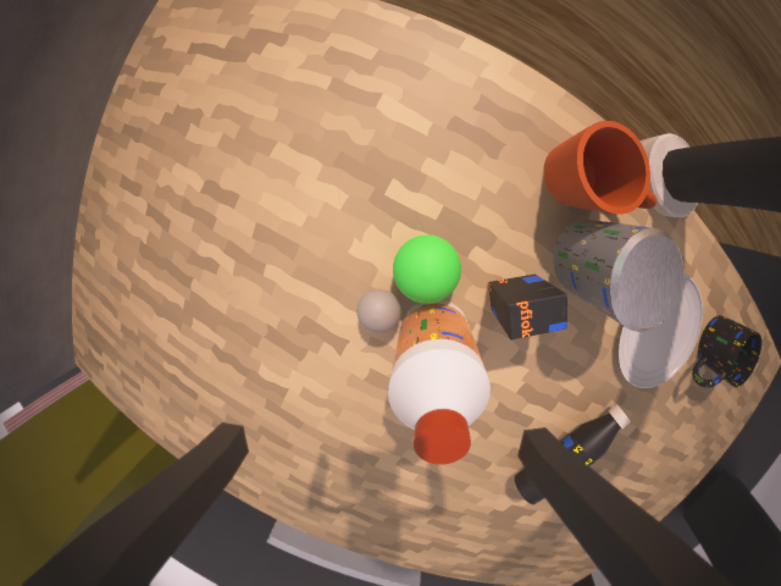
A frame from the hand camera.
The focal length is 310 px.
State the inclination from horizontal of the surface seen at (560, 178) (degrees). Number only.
86

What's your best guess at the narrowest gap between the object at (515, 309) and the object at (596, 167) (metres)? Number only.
0.068

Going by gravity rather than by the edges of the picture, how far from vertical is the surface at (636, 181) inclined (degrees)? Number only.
2

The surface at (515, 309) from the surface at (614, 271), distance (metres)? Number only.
0.076

